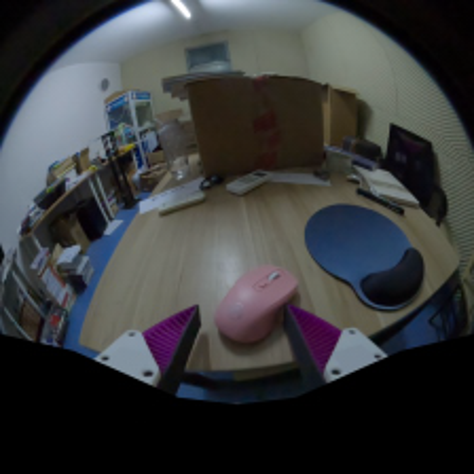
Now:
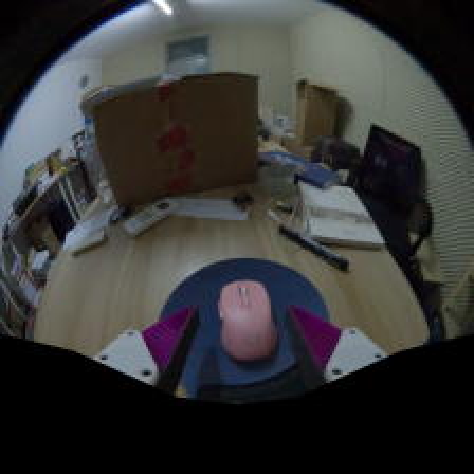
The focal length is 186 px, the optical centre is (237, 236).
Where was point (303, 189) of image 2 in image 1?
[358, 169]
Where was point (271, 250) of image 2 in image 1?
[358, 202]
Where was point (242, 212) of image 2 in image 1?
[325, 181]
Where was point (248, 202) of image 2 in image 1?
[327, 174]
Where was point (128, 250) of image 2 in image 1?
[241, 203]
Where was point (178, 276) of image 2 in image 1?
[304, 215]
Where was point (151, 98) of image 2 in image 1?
[247, 86]
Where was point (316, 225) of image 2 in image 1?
[379, 189]
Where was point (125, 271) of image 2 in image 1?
[249, 216]
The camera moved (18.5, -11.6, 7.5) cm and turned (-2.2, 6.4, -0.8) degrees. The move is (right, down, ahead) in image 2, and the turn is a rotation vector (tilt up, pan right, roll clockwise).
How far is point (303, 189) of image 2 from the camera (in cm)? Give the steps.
Match in image 1: (358, 169)
Lens distortion: too large to triangulate
Depth ≈ 45.1 cm
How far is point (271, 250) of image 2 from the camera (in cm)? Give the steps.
Match in image 1: (358, 202)
Lens distortion: too large to triangulate
Depth ≈ 31.6 cm
